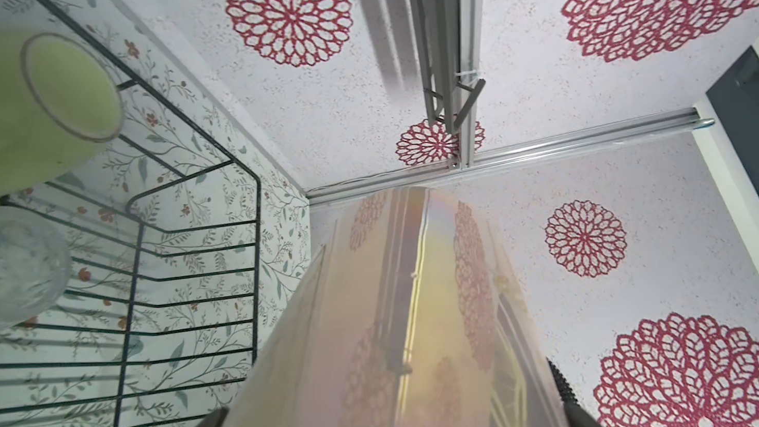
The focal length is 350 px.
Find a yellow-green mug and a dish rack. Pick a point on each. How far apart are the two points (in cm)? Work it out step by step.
Yellow-green mug: at (27, 102), depth ≈ 16.7 cm
Dish rack: at (140, 352), depth ≈ 33.9 cm
Offset across the image ≈ 18.7 cm
Depth offset = 33.9 - 16.7 = 17.2 cm
Total distance = √(offset across the image² + depth offset²) = √(18.7² + 17.2²) = 25.4 cm
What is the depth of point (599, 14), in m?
0.52
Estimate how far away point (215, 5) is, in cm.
44.1
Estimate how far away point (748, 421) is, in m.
0.63
